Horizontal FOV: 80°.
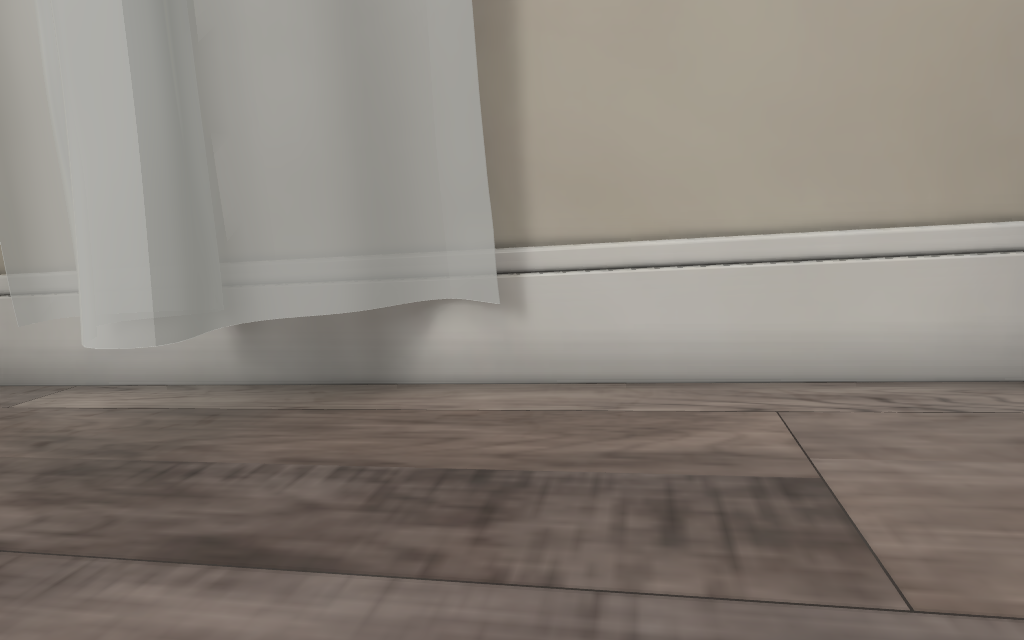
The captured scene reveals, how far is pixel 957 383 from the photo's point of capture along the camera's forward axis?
0.372 meters

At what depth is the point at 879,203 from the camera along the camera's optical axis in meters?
0.378

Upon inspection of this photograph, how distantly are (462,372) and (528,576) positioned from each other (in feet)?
0.816

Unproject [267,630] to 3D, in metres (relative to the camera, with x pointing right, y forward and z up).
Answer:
(-0.072, 0.179, -0.091)

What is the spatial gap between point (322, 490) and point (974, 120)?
416mm

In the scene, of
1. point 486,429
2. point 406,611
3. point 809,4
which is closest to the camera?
point 406,611

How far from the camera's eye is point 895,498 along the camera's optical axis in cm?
23.5

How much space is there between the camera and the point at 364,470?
0.966 ft

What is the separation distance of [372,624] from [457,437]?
0.155m

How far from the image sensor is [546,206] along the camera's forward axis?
42.0 centimetres

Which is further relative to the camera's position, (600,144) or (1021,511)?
(600,144)

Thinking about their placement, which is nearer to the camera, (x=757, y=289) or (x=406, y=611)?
(x=406, y=611)

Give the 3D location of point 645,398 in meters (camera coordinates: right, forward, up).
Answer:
(0.083, 0.381, -0.049)

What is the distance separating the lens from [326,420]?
1.235 ft

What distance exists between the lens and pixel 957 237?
366 millimetres

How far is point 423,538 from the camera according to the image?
0.744ft

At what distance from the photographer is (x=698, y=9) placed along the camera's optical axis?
1.249 feet

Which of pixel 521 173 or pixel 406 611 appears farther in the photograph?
pixel 521 173

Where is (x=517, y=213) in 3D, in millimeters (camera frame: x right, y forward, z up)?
(4, 425, 74)

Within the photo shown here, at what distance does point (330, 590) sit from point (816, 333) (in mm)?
324

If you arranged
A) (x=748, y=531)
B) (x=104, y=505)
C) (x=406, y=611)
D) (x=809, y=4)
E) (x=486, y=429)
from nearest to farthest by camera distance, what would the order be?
1. (x=406, y=611)
2. (x=748, y=531)
3. (x=104, y=505)
4. (x=486, y=429)
5. (x=809, y=4)

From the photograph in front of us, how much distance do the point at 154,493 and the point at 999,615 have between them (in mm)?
320

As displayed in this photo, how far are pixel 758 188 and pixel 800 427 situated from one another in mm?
159
